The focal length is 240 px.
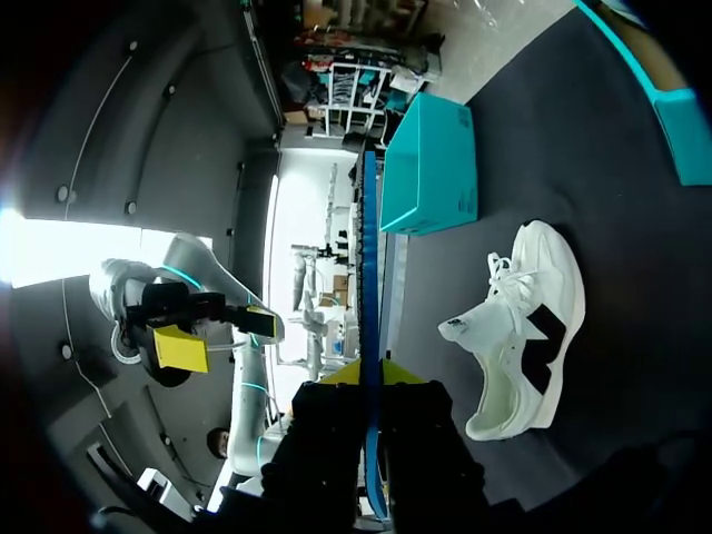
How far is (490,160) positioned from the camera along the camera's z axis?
39.0 cm

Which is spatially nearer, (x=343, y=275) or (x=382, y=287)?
(x=382, y=287)

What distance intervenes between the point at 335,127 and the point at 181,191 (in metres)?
3.157

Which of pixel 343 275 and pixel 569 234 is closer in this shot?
pixel 569 234

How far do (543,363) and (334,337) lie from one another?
4.471 metres

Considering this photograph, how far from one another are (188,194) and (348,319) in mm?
3595

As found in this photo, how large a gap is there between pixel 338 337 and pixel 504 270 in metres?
4.427

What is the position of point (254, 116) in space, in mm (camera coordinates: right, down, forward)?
(-2244, -2960, 3226)

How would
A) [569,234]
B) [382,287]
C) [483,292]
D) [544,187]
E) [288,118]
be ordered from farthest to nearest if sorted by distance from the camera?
1. [288,118]
2. [382,287]
3. [483,292]
4. [544,187]
5. [569,234]

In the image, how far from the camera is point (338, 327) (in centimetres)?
441.9

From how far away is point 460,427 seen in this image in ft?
1.382

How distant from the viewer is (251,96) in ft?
8.720

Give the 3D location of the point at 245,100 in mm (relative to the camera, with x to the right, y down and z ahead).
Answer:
(-2185, -2946, 2703)

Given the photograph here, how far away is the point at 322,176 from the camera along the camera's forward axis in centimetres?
438.8

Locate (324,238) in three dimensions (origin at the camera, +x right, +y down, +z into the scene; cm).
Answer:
(-95.1, -67.9, 439.2)

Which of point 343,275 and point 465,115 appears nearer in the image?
point 465,115

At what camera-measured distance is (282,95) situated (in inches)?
128.03

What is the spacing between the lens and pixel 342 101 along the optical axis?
3018 mm

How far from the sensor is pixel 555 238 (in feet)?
0.716

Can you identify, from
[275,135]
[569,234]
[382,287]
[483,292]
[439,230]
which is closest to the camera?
[569,234]

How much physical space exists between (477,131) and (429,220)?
0.807 ft

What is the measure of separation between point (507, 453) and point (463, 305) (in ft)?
1.088

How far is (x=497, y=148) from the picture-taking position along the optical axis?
0.362m
